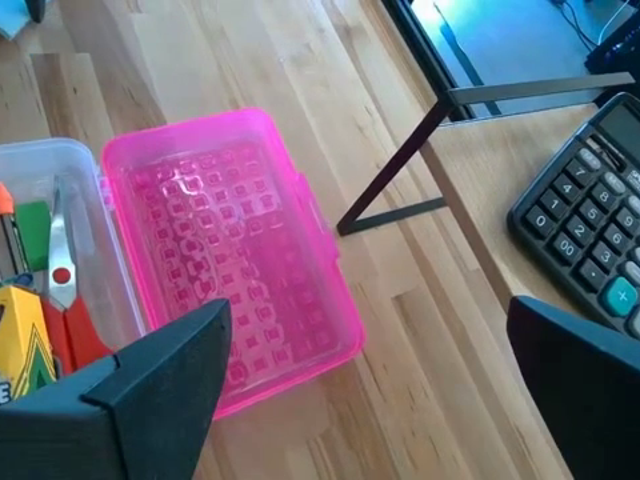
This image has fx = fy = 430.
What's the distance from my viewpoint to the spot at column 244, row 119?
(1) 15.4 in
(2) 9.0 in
(1) 15.4 in
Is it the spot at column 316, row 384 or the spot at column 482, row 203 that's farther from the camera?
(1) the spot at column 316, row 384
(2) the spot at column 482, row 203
(1) the spot at column 316, row 384
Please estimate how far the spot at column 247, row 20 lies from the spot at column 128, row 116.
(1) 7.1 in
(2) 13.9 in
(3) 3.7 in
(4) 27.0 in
(1) 7.1 in
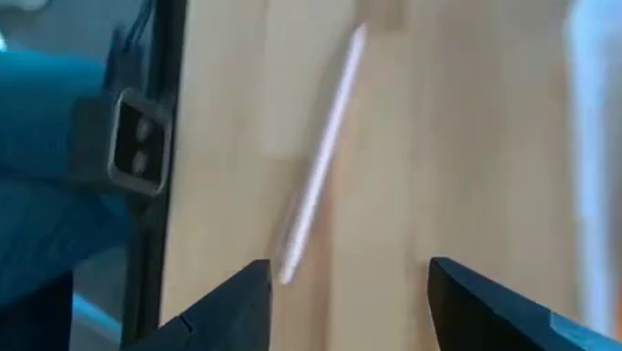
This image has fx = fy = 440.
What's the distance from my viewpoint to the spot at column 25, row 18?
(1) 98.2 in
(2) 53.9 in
(2) 53.9 in
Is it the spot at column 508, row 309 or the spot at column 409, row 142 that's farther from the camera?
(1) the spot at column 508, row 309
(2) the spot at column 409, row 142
(2) the spot at column 409, row 142
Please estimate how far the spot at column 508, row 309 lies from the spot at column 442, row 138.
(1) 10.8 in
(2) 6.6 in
(2) 6.6 in
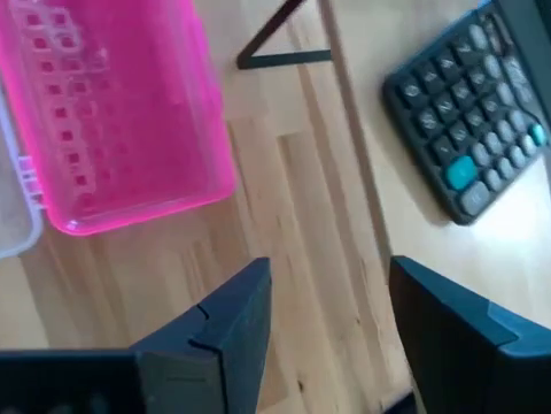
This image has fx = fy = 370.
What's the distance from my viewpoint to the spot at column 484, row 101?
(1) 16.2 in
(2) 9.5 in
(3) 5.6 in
(2) 9.5 in
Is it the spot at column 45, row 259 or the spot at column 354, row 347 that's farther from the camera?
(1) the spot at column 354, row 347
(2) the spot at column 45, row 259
(1) the spot at column 354, row 347
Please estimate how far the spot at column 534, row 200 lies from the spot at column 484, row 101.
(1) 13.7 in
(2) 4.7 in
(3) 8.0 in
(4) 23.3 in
(2) 4.7 in
